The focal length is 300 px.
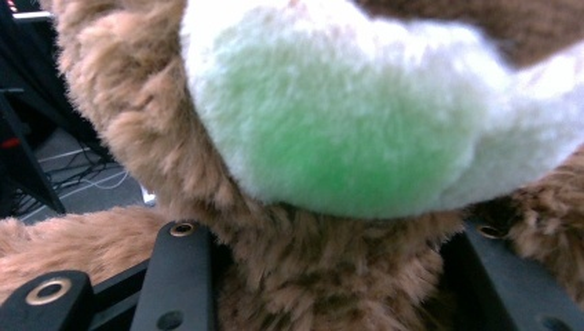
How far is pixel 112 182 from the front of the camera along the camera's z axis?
5.870ft

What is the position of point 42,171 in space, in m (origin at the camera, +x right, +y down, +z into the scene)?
(-1.132, 0.027, 1.341)

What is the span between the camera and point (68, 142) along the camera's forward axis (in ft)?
6.549

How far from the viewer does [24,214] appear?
1.536 m

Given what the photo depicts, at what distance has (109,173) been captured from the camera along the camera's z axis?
1.871m

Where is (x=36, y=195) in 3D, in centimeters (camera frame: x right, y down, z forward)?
(-125.2, 14.4, 145.2)

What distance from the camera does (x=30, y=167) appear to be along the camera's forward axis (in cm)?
132.7

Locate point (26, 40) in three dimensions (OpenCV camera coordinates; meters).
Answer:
(-1.216, -0.573, 1.363)

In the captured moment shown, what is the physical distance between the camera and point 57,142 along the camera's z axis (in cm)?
193.8

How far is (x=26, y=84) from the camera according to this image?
4.624 feet

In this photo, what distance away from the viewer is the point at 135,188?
174.4cm

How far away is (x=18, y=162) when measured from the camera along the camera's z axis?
1.350 m
